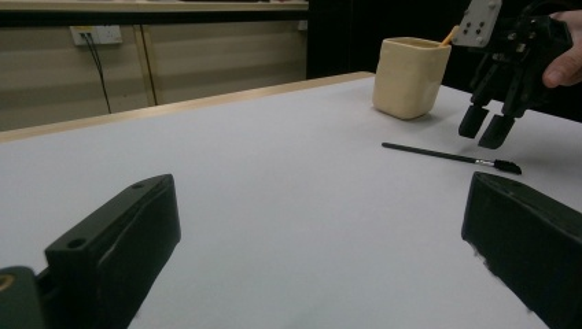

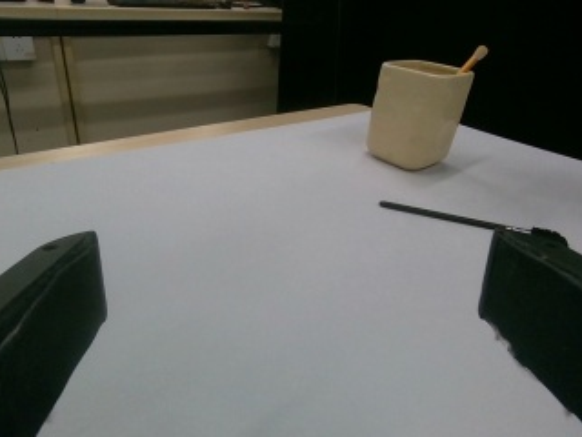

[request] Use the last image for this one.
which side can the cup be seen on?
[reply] right
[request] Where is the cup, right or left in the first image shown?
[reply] right
